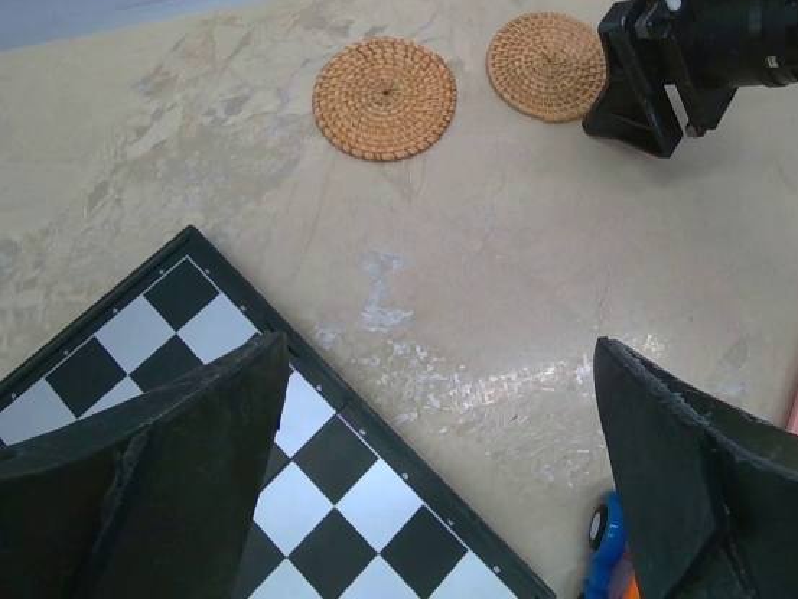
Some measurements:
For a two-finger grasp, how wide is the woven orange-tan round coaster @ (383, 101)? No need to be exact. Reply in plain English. Approximately 11 cm.
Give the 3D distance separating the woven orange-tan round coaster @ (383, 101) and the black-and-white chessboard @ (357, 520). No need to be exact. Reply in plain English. They're about 28 cm apart.
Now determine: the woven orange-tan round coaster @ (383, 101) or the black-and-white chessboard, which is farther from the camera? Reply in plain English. Farther: the woven orange-tan round coaster
